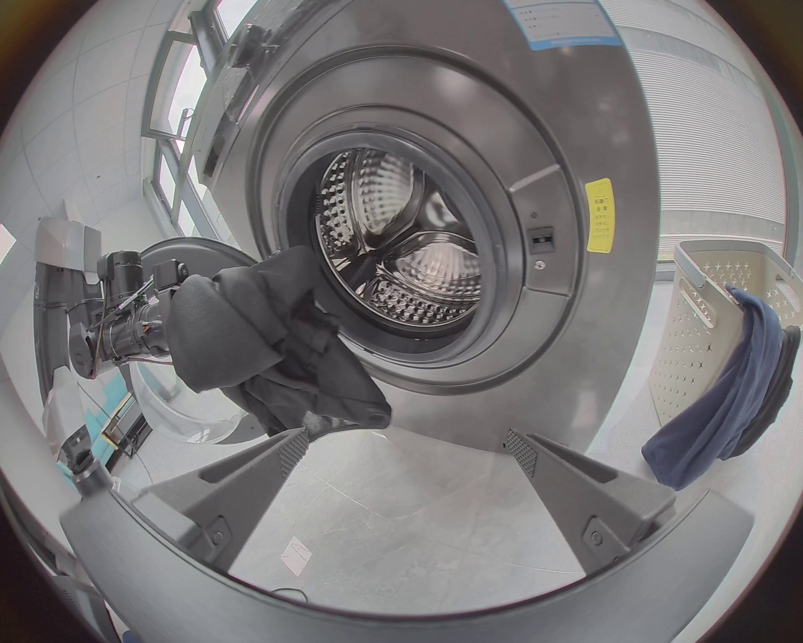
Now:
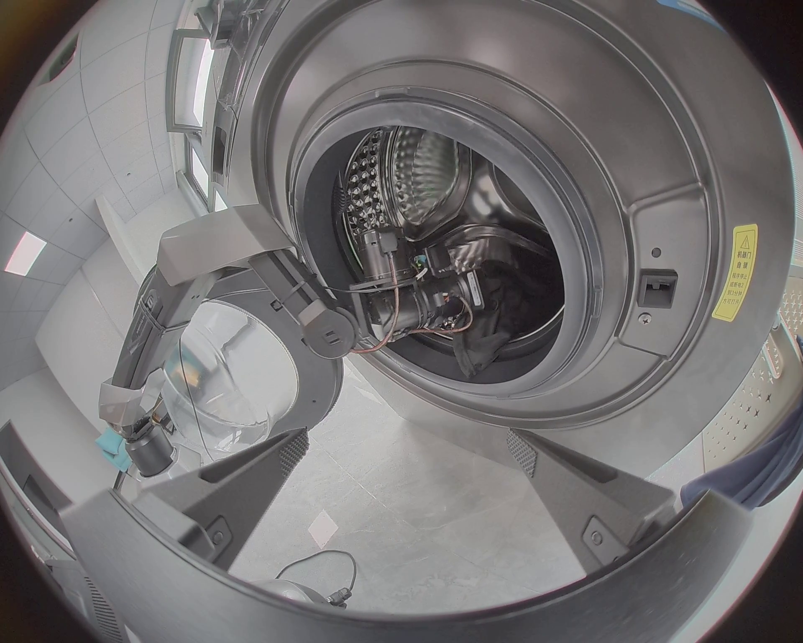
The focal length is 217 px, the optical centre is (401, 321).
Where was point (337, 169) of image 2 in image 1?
[316, 179]
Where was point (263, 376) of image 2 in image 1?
hidden
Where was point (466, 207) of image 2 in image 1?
[419, 218]
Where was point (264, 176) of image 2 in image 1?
[255, 180]
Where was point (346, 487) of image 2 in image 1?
[317, 489]
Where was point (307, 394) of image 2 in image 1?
hidden
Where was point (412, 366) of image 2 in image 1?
[374, 349]
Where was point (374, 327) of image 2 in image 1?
moved
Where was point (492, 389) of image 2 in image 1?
[442, 356]
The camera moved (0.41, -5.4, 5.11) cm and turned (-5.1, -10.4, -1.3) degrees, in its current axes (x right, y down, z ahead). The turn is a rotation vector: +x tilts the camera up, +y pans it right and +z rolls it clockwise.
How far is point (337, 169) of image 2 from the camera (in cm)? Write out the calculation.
Match in image 1: (316, 179)
Lens distortion: too large to triangulate
Depth ≈ 19.6 cm
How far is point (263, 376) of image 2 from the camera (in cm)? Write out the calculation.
Match in image 1: hidden, so can't triangulate
Depth ≈ 33.1 cm
